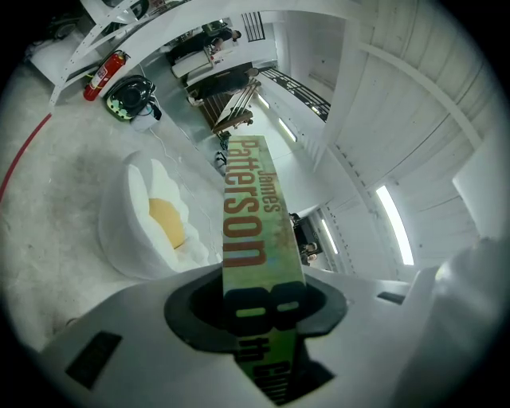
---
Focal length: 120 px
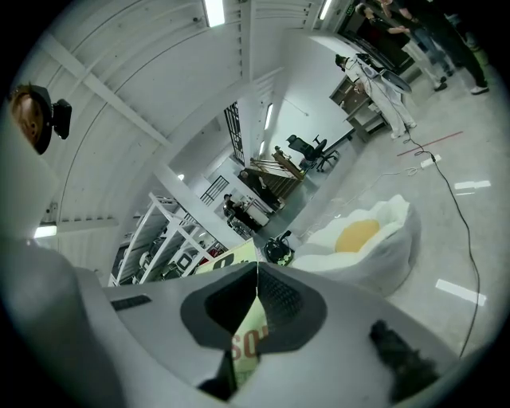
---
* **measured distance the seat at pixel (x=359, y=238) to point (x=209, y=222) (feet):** 6.0
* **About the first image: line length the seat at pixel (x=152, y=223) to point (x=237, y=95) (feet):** 18.0
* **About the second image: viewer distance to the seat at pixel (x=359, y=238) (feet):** 2.3
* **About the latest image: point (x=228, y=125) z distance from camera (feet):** 15.8
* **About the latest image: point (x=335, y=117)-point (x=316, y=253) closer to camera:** point (x=316, y=253)
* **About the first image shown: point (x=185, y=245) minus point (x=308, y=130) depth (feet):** -7.3
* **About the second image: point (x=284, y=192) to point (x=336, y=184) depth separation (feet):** 7.5
